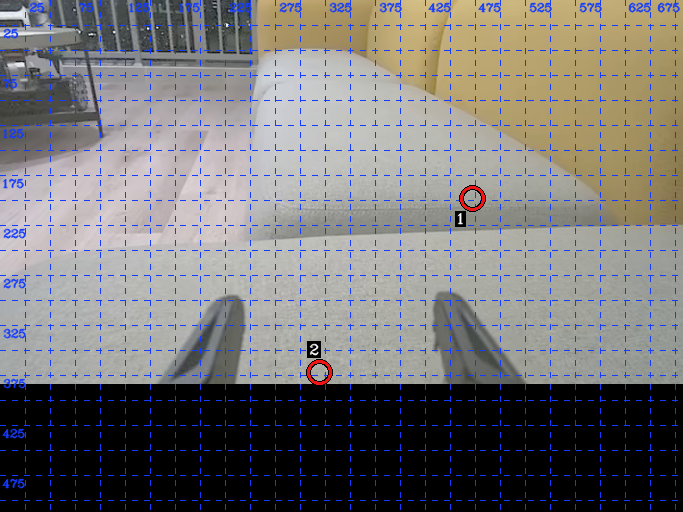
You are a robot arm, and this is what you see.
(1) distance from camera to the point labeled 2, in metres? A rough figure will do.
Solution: approximately 0.30 m
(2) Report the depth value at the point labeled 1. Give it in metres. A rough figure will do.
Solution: approximately 0.71 m
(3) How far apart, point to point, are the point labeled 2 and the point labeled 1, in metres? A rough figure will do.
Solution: approximately 0.47 m
